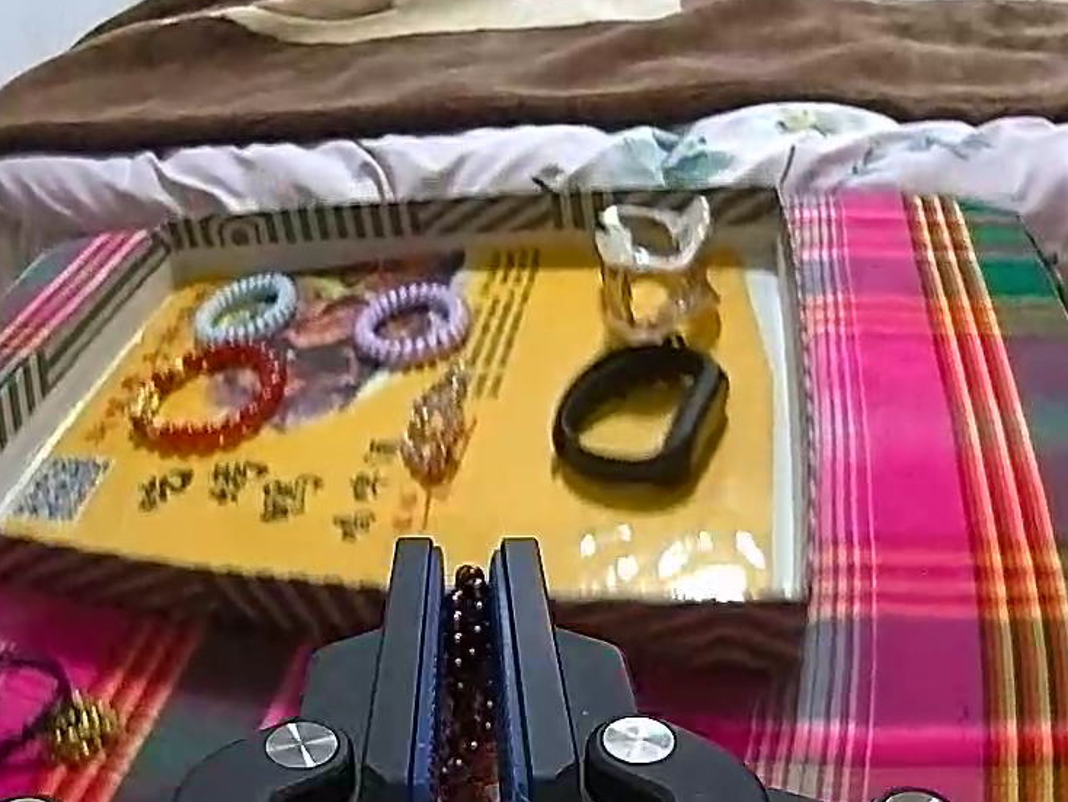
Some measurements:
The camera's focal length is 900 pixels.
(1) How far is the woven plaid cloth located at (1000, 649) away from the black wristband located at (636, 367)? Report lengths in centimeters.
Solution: 16.5 cm.
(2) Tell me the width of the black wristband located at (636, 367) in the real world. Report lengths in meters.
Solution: 0.058 m.
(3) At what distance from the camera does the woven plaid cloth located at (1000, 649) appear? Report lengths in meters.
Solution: 0.212 m.
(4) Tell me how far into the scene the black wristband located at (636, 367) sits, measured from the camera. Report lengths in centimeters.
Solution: 32.6 cm.
